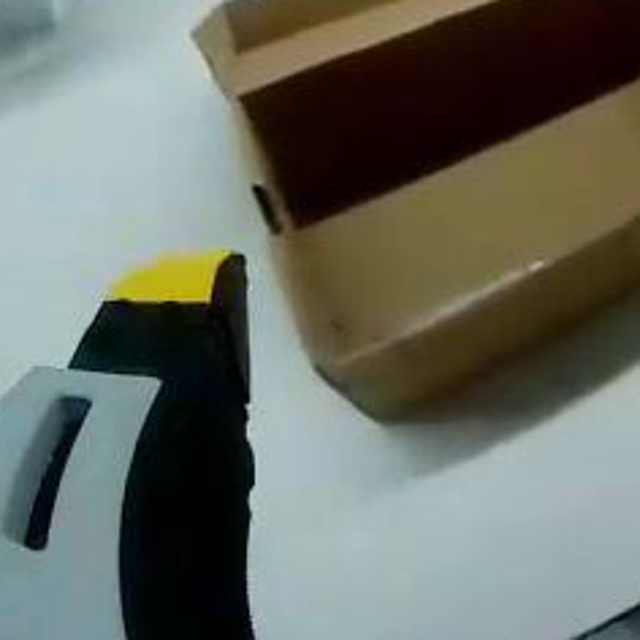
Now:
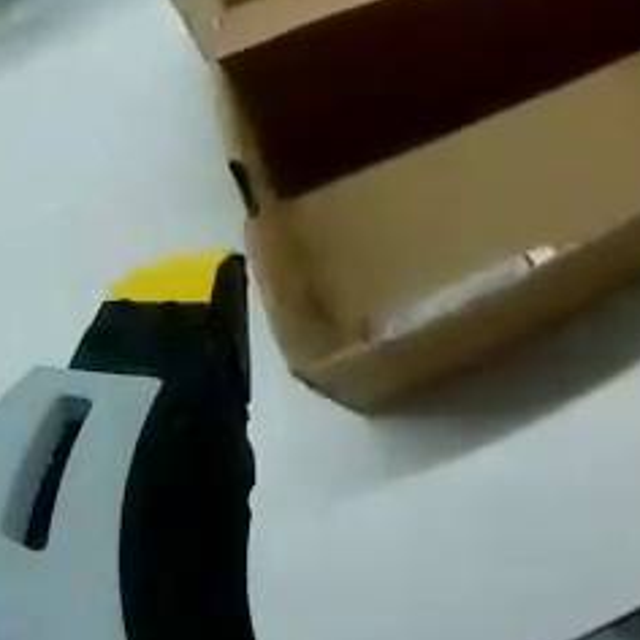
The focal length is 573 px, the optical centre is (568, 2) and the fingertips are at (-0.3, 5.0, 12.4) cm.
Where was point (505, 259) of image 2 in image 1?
[507, 274]
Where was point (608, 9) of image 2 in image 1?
[595, 45]
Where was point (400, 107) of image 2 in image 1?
[406, 139]
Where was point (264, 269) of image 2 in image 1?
[286, 286]
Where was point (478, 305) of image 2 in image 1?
[484, 302]
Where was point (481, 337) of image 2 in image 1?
[485, 341]
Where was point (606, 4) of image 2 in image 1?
[592, 40]
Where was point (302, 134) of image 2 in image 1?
[316, 164]
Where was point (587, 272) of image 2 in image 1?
[581, 275]
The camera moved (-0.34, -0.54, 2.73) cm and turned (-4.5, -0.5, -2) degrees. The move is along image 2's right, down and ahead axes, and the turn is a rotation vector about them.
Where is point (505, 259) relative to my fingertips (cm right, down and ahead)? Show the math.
Match in image 1: (507, 274)
Lens distortion: too large to triangulate
Estimated depth ~ 25.6 cm
Right of the camera ~ -3.1 cm
Down from the camera ~ 12.4 cm
Offset = (right, down, depth) - fingertips = (-3.1, 12.4, 25.6) - (-0.3, 5.0, 12.4) = (-2.8, 7.4, 13.2) cm
Between the fingers? no
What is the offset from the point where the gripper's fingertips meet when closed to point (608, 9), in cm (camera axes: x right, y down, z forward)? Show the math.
Match in image 1: (595, 45)
Lens distortion: small
With the camera's turn undone = (595, 45) rotated by (4.5, 0.5, 2) degrees = (599, 1)
Parallax in x = 599 - 608 = -9 px, too small to triangulate
Estimated depth ~ 35.6 cm
Right of the camera = (x - centre x) * depth / focal length = (608 - 568) * 35.6 / 573 = 2.5 cm
Down from the camera = (y - centre y) * depth / focal length = (9 - 2) * 35.6 / 573 = 0.4 cm
Offset = (right, down, depth) - fingertips = (2.5, 0.4, 35.6) - (-0.3, 5.0, 12.4) = (2.8, -4.6, 23.2) cm
Between the fingers? no
